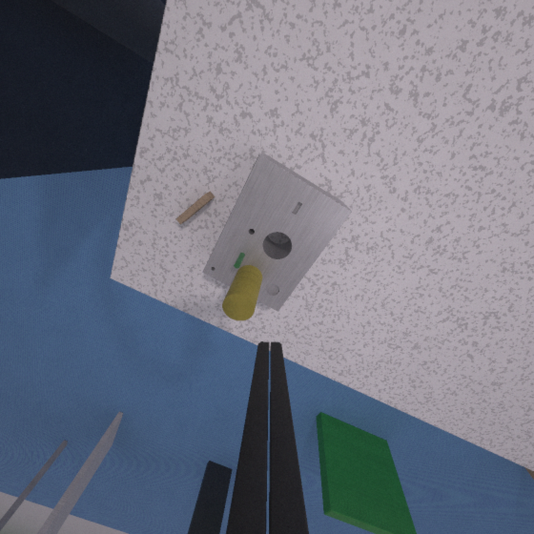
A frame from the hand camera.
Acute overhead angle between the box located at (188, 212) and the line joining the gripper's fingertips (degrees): 37 degrees
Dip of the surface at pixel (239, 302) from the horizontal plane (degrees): 0 degrees
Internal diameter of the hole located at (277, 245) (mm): 33 mm
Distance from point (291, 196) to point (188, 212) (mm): 132 mm
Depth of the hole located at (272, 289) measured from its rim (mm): 5 mm
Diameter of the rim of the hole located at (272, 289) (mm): 17 mm
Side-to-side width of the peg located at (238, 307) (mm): 32 mm
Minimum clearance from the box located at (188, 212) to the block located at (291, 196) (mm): 32 mm
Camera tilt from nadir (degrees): 27 degrees
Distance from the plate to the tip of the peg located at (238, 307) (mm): 63 mm
